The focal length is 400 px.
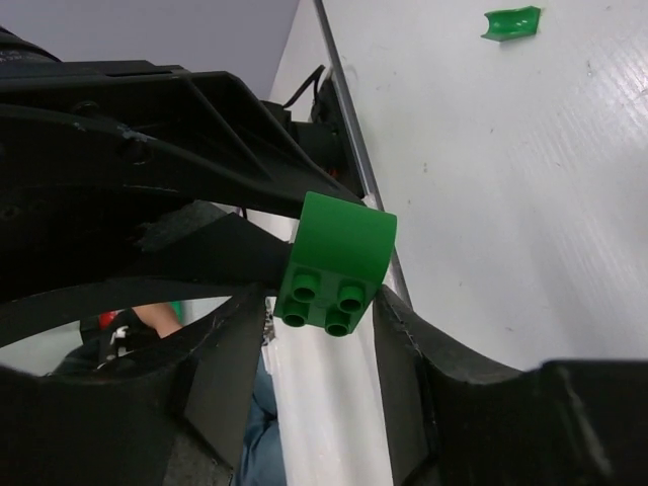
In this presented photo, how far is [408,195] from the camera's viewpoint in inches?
15.88

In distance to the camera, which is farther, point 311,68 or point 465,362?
point 311,68

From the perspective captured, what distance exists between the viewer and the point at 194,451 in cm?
7.6

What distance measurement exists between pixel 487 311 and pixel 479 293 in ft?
0.051

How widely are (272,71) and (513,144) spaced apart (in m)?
0.618

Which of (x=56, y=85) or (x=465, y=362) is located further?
(x=56, y=85)

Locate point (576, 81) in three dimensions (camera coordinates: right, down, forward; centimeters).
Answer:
(14.7, -9.6, 23.7)

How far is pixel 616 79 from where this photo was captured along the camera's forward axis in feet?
0.712

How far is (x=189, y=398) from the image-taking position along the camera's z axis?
0.239 ft

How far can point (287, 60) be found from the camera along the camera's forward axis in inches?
28.70

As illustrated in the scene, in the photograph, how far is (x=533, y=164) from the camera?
0.267 m

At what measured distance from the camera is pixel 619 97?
0.707 ft

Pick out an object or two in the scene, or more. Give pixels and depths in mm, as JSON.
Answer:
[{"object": "green curved brick", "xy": [339, 253], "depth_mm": 126}]

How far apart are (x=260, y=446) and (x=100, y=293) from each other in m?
0.955

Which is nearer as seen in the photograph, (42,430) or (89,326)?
(42,430)

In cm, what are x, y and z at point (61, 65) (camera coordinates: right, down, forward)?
(-8.8, -5.7, 12.7)

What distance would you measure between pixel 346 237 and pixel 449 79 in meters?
0.273

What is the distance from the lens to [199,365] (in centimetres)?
7.9
